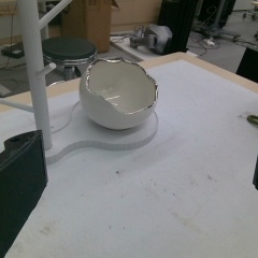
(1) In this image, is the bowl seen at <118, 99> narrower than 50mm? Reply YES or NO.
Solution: NO.
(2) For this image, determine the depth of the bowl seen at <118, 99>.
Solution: 450mm.
